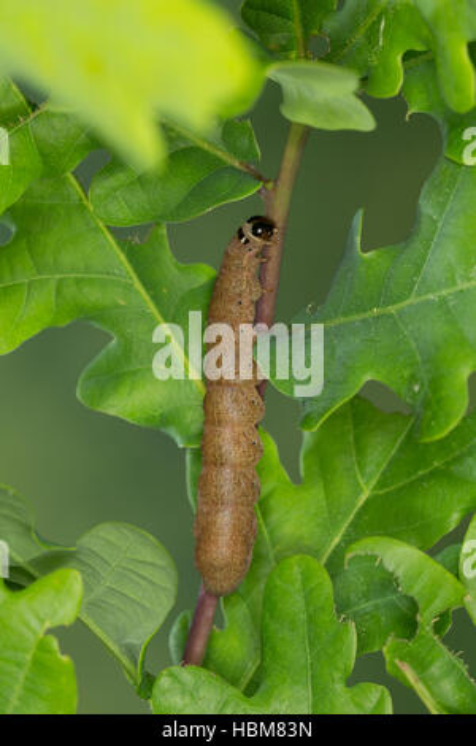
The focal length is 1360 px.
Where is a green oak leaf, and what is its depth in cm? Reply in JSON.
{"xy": [283, 661], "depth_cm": 13.7}
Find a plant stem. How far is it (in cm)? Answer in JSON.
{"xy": [264, 315], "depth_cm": 14.6}
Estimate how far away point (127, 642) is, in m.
0.15
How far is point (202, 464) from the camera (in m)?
0.15
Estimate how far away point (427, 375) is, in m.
0.14
